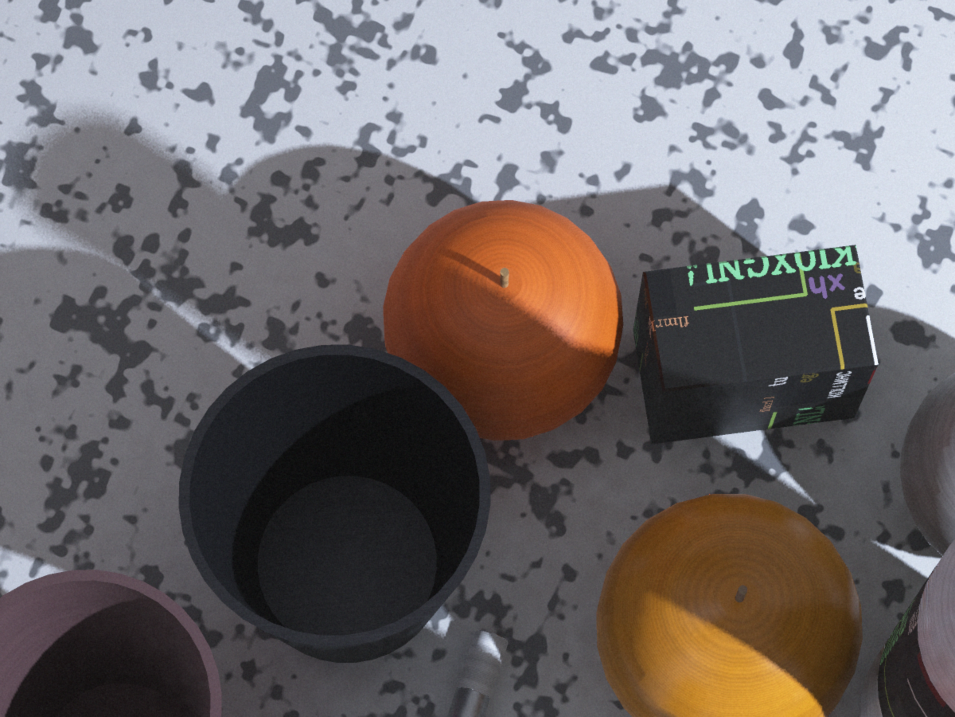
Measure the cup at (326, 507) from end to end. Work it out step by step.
Real size ≈ 8.6 cm
Edges: (258, 628), (410, 362)
Size in the image = sqrt((410 - 258)^2 + (628 - 362)^2) = 306 px
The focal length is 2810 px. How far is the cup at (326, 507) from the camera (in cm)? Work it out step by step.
Distance from the camera = focal length * real size / size in the image = 2810 * 8.6 / 306 = 79.0 cm
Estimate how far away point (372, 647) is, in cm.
78.6
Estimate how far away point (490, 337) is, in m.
0.809
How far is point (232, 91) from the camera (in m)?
0.902
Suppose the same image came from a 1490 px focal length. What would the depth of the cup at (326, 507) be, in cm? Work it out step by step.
Distance from the camera = focal length * real size / size in the image = 1490 * 8.6 / 306 = 41.9 cm
